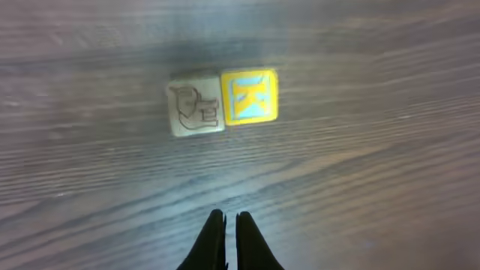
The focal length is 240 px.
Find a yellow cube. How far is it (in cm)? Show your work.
Location: (249, 85)
Edges: (223, 99), (277, 95)
Apparent size = √((277 - 223)² + (99 - 95)²) = 54 px
Real size ≈ 3.1 cm
Depth = focal length × real size / apparent size = 240 × 3.1 / 54 = 13.8 cm
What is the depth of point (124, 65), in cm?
15.0
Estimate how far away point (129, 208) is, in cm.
17.6
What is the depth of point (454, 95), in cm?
19.4
